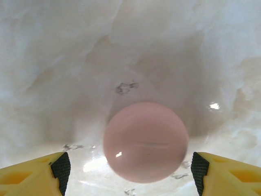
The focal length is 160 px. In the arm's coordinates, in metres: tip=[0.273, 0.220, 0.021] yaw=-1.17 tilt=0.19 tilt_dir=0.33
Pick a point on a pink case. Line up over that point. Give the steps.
Pink case: at (145, 140)
Going straight down, the gripper lands at: (131, 157)
Offset right in the image: about 0.009 m
Offset up in the image: about 0.010 m
Image right, in the arm's axes = (cos(yaw), sin(yaw)) = (cos(-1.17), sin(-1.17)) = (0.390, -0.921)
Image up, in the arm's axes = (-sin(yaw), cos(yaw)) = (0.921, 0.390)
Move = offset right * image right + offset up * image up = 0.009 * (0.390, -0.921) + 0.010 * (0.921, 0.390) = (0.013, -0.004) m
New position = tip + move = (0.273, 0.220) + (0.013, -0.004) = (0.286, 0.216) m
Distance to move = sqrt(0.013^2 + (-0.004)^2) = 0.014 m
Lined up before moving (within 0.02 m)? 0.014 < 0.02, so yes
